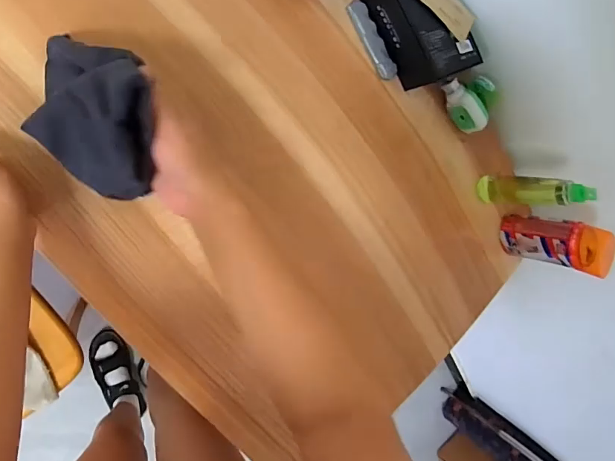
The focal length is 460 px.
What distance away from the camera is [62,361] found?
2.379 ft

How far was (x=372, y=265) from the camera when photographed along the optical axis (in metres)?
0.589

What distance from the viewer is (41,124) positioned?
0.346 metres

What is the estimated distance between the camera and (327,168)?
55.8 cm

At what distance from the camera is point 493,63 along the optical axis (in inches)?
23.94

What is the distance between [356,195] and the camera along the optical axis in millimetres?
579

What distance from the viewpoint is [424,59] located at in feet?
1.777

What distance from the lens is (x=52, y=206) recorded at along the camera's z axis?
0.438m

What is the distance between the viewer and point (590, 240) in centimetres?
56.3
